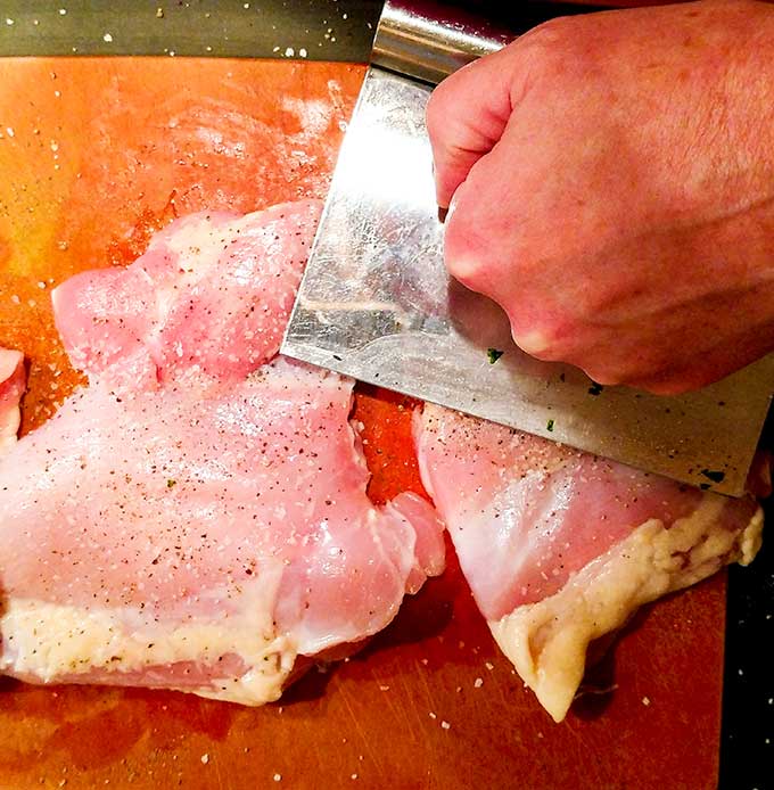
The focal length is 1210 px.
Q: How far back from the lens is the pale pink meat at (568, 538), in inches? Just the number.
A: 14.9
